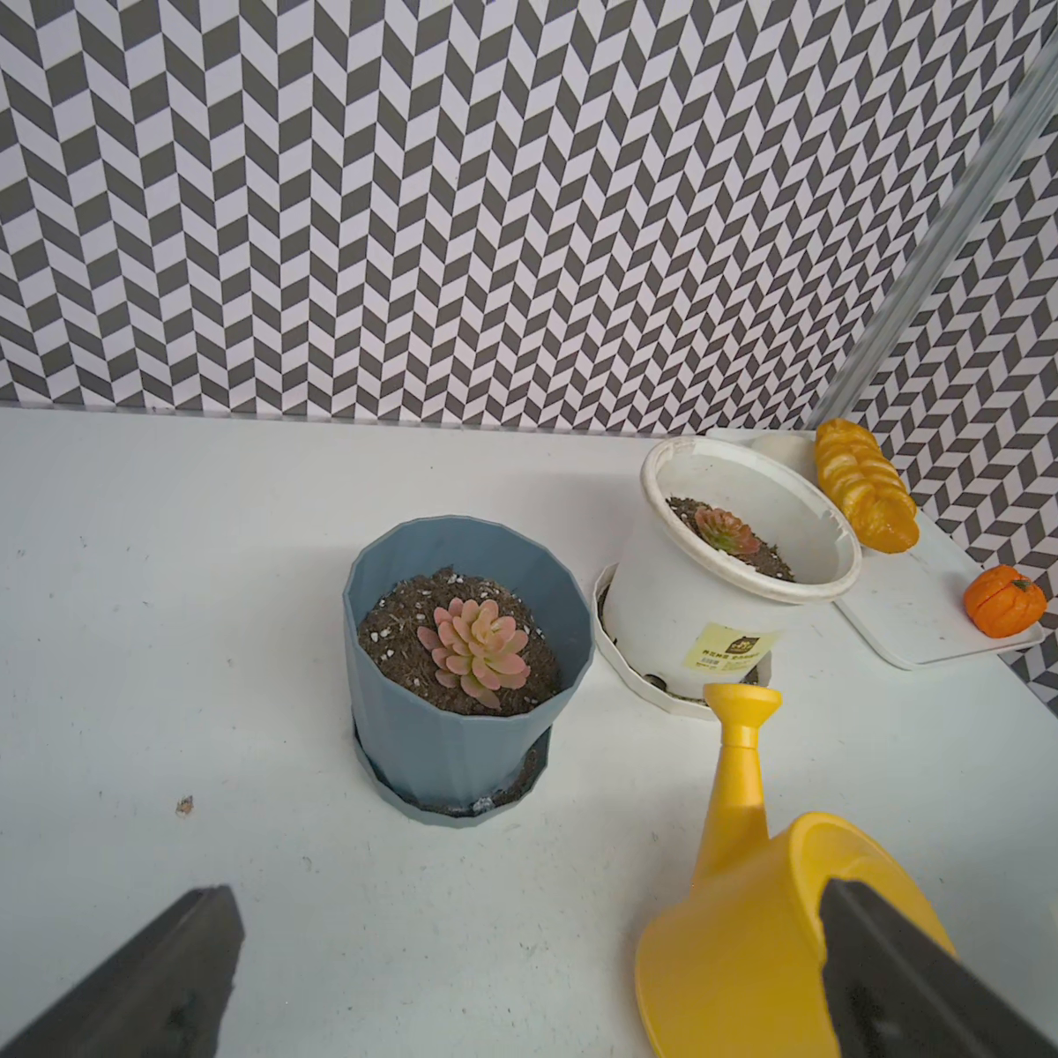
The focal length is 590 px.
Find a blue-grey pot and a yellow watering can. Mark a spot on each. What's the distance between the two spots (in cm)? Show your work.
Blue-grey pot: at (444, 758), depth ≈ 32.3 cm
Yellow watering can: at (732, 953), depth ≈ 25.5 cm
Difference in the image plane ≈ 13.7 cm
Depth difference = 32.3 - 25.5 = 6.8 cm
Distance = sqrt(difference in the image plane^2 + depth difference^2) = sqrt(13.7^2 + 6.8^2) = 15.3 cm
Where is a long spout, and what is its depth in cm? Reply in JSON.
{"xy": [738, 831], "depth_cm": 29.1}
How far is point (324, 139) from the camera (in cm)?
49.7
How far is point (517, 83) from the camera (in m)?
0.508
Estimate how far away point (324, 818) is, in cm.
35.6
